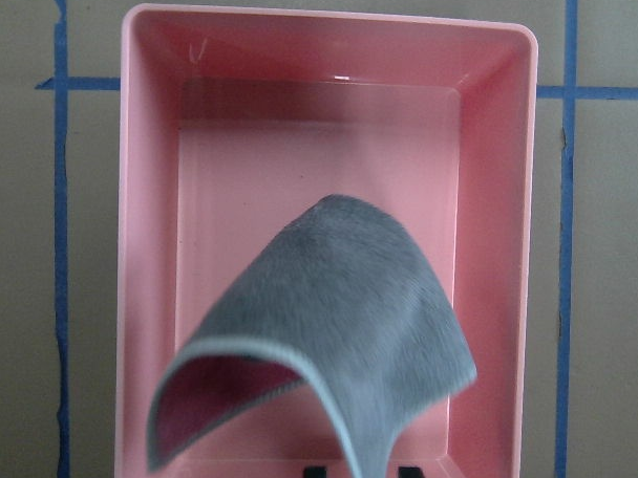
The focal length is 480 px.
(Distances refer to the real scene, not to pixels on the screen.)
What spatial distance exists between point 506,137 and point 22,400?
1.351 ft

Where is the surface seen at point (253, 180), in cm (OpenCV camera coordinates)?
(-5.2, -4.6, 38.4)

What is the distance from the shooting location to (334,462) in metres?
0.394

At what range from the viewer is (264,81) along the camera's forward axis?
1.250 feet

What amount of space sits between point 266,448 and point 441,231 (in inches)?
8.89

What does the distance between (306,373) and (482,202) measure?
0.209 m

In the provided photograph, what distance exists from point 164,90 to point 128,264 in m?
0.132

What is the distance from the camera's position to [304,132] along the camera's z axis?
385 millimetres

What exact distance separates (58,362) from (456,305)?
31.9 centimetres

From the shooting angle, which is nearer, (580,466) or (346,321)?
(346,321)

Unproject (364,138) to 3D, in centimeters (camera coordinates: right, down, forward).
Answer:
(3.7, -8.0, 38.8)

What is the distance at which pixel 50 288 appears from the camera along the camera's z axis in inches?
14.98

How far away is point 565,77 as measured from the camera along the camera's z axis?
0.397m

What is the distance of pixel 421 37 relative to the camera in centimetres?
30.9

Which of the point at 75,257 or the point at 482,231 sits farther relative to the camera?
the point at 75,257

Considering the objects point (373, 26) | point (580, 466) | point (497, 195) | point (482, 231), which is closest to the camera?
point (373, 26)

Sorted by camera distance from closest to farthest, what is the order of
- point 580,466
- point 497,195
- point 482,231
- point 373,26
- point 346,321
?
point 346,321
point 373,26
point 497,195
point 482,231
point 580,466

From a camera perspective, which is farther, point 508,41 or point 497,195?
point 497,195

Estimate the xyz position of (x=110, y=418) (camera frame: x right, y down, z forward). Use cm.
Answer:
(-16.6, 14.3, 38.8)

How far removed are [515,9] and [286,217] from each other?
25.1 cm

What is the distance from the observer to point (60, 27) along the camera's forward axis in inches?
14.62

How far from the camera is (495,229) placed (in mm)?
329

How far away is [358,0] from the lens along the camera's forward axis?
0.383 meters
